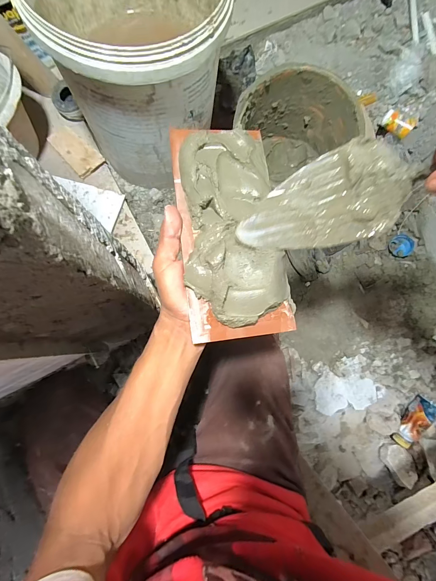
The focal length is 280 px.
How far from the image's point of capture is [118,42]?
0.59 meters

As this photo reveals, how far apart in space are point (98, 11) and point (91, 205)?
371mm

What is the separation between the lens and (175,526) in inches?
14.37

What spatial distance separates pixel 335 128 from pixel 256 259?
0.56 metres

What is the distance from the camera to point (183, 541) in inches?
12.32

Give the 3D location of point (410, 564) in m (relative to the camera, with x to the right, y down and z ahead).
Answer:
(0.459, 0.654, 0.666)

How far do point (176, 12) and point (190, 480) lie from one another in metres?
0.85

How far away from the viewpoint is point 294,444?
0.49 metres

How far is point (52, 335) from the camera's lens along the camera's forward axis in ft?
1.10

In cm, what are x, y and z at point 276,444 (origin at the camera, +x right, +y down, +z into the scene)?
(10.0, 26.3, 47.5)

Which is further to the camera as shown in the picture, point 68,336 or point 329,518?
point 329,518

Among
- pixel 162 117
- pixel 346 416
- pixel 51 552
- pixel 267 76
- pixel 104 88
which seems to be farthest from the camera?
pixel 346 416

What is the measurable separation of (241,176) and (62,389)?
0.54m

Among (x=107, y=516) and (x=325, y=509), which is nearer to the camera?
(x=107, y=516)

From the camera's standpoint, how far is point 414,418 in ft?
2.31

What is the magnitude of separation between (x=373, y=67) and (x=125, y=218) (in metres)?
0.83

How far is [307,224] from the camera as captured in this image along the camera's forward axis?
0.919 feet

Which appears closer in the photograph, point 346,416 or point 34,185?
point 34,185

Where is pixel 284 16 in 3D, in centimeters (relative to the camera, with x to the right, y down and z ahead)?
(19.2, -78.9, 80.4)

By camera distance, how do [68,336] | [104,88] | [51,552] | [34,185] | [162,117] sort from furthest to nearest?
[162,117] → [104,88] → [68,336] → [51,552] → [34,185]

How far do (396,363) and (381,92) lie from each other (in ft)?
2.54

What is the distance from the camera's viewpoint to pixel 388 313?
0.75 meters

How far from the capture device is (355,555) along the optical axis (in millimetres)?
382
